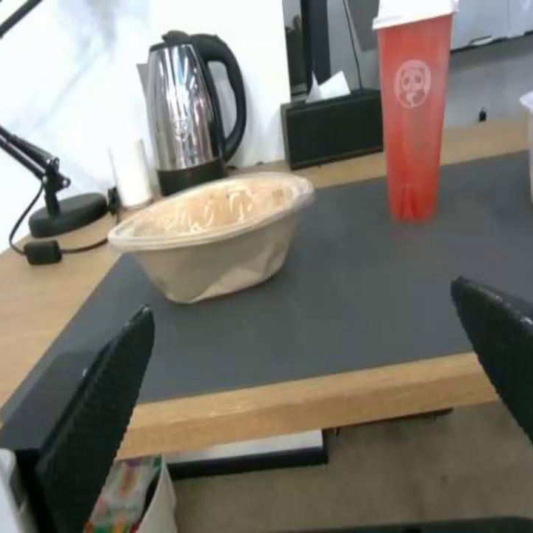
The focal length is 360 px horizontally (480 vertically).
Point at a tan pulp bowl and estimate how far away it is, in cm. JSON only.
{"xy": [215, 229], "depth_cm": 30.8}
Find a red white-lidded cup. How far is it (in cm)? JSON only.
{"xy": [413, 111], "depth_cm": 39.7}
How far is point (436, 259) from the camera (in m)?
0.36
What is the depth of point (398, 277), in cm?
34.3
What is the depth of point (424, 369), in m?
0.24
